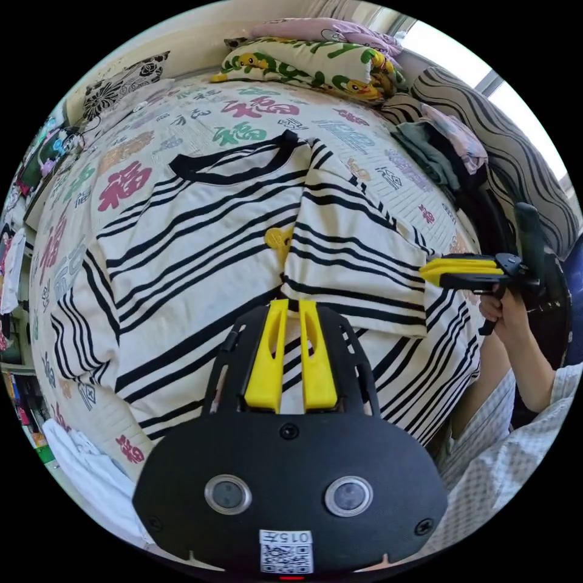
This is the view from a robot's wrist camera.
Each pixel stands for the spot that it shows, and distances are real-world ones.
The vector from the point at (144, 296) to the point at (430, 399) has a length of 0.50 m.
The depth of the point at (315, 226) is 0.24 m.
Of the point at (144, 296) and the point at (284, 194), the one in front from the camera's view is the point at (144, 296).
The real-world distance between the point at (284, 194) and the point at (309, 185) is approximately 0.05 m.
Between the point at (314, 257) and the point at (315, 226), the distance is 0.05 m.
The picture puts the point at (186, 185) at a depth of 0.21 m.
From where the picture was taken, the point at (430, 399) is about 0.23 m away.
